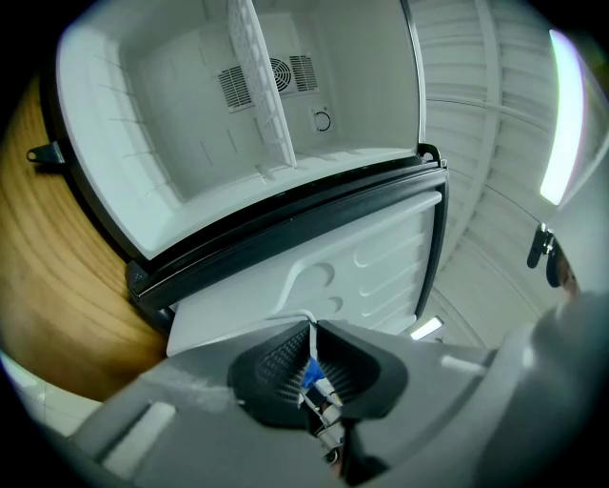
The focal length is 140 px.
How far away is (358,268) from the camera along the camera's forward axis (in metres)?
0.180

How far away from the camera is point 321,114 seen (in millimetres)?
265

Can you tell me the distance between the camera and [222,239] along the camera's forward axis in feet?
0.373

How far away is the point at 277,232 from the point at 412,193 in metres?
0.160

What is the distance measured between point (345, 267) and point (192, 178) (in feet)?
1.200

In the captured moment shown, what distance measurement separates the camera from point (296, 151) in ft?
0.979

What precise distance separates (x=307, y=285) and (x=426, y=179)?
0.675ft

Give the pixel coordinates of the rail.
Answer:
(313, 345)

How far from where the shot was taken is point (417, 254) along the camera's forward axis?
20.6 cm

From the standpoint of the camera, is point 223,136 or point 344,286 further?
point 223,136

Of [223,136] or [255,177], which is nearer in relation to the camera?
[255,177]

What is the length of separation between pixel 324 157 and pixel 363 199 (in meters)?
0.108

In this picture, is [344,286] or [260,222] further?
[344,286]

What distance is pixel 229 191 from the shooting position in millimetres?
160

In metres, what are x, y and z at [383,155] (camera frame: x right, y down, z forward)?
(0.106, -0.134, 0.176)

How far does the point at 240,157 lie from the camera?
273 mm

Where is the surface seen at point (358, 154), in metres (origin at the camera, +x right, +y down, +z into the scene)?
(0.071, -0.138, 0.185)

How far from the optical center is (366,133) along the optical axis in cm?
24.4
